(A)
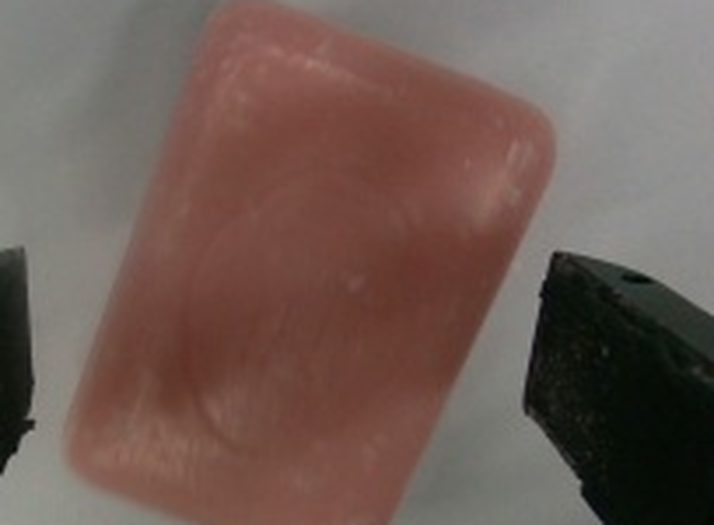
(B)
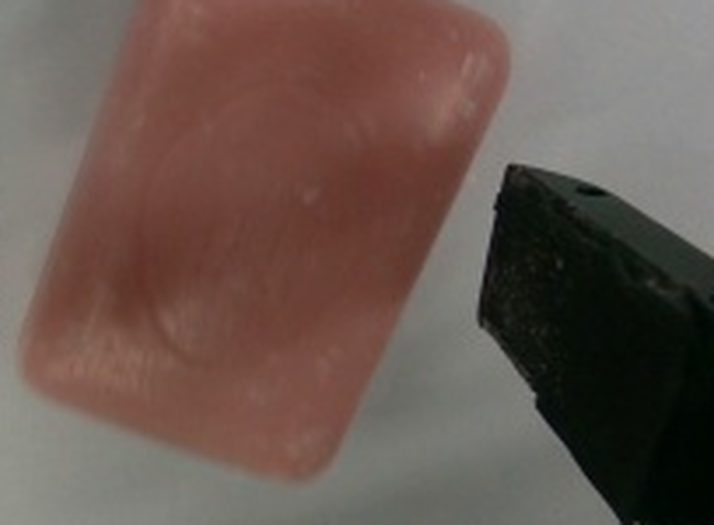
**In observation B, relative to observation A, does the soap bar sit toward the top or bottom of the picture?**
Top

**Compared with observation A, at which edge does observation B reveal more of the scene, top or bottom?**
Bottom

